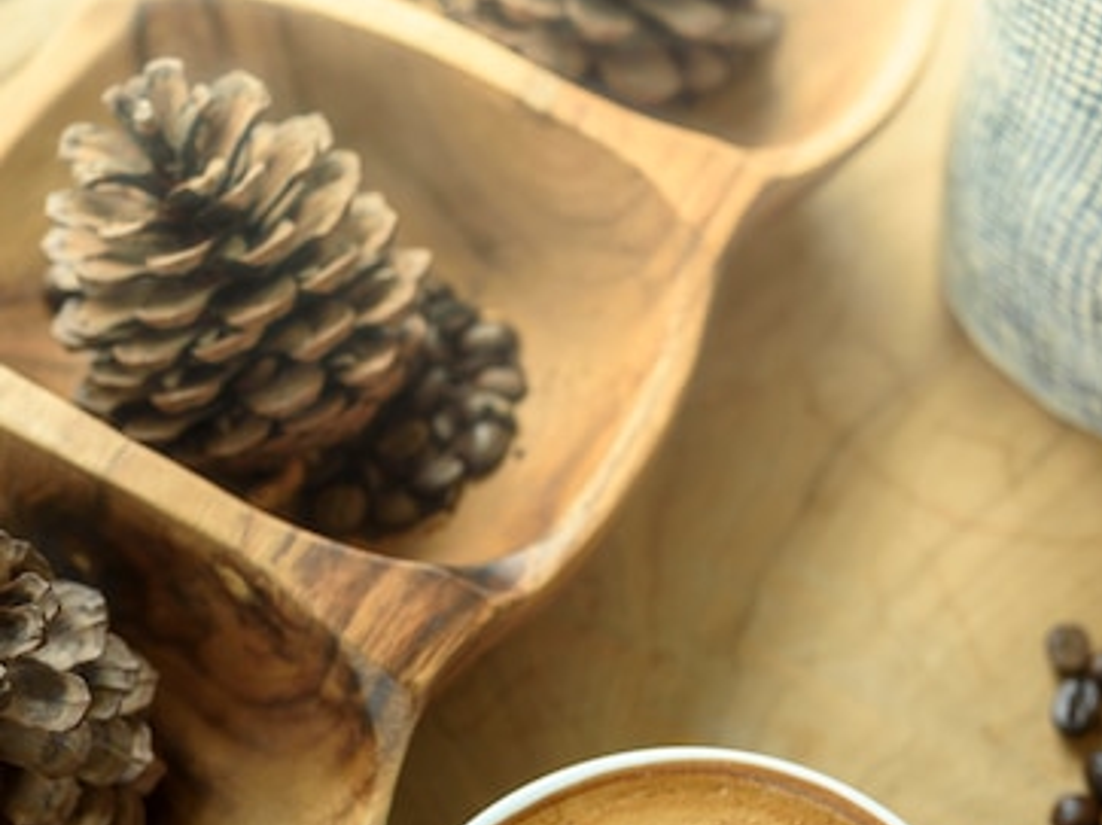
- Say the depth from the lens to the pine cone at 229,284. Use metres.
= 0.528
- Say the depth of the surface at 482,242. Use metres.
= 0.585
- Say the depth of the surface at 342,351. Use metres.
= 0.540
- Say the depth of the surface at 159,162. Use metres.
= 0.523
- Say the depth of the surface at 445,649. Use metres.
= 0.503
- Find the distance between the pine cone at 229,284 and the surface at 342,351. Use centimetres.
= 2.3
